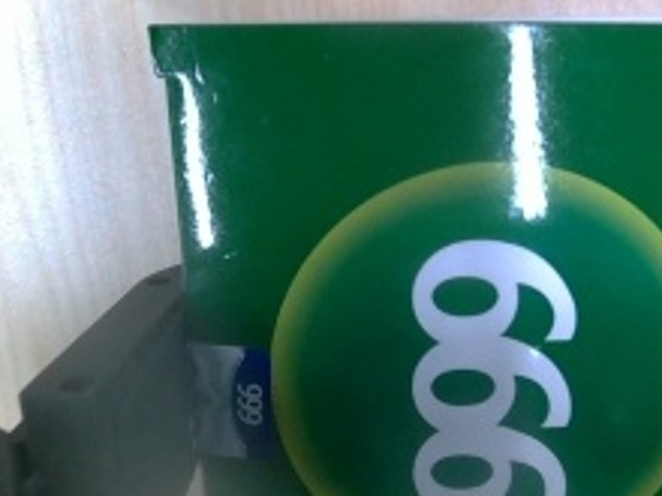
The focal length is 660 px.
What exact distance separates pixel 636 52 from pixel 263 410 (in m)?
0.06

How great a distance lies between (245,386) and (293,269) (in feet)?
0.05

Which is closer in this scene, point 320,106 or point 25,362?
point 320,106

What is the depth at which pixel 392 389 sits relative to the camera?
78 millimetres

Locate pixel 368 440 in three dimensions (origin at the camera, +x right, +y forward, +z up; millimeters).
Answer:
(5, 79, -23)

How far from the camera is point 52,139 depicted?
0.515ft

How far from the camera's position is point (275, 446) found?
83 mm

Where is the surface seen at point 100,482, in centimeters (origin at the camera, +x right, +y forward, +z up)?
(-2.3, 6.9, -2.4)

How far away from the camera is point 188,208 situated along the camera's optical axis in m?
0.08

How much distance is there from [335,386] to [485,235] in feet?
0.08

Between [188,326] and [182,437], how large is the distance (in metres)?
0.01

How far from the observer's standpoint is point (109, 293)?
0.16 meters

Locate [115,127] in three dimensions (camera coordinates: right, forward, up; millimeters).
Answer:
(-48, 155, 27)

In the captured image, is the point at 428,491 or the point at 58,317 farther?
the point at 58,317

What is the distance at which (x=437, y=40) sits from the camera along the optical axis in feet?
0.23

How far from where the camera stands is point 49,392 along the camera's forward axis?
6.8cm

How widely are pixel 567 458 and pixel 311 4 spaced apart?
0.357 ft

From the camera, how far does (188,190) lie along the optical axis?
0.08 m

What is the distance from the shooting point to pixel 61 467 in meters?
0.07
